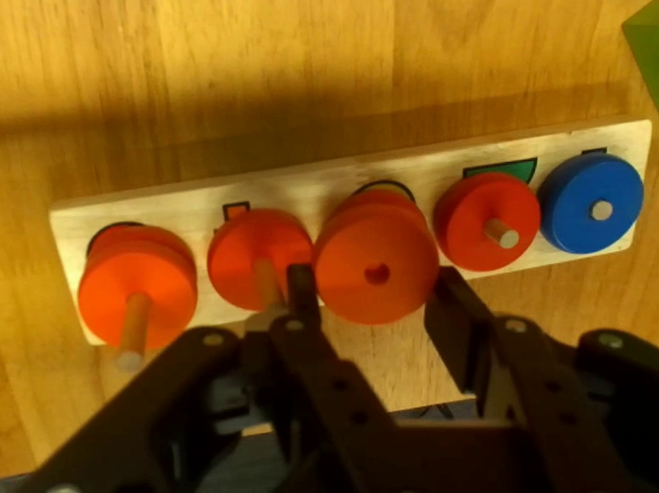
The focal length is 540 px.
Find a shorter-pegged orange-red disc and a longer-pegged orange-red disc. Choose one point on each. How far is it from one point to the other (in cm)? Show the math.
Shorter-pegged orange-red disc: at (261, 235), depth ≈ 17.4 cm
Longer-pegged orange-red disc: at (139, 262), depth ≈ 16.2 cm
Offset in the image plane ≈ 3.7 cm
Depth offset = 17.4 − 16.2 = 1.2 cm
Total distance = √(offset in the image plane² + depth offset²) = √(3.7² + 1.2²) = 3.9 cm
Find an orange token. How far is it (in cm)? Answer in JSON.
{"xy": [376, 251], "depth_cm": 15.8}
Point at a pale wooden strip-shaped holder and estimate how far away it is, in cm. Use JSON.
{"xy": [304, 190], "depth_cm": 18.1}
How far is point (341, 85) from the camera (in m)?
0.183
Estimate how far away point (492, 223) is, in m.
0.177
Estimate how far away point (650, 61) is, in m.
0.189
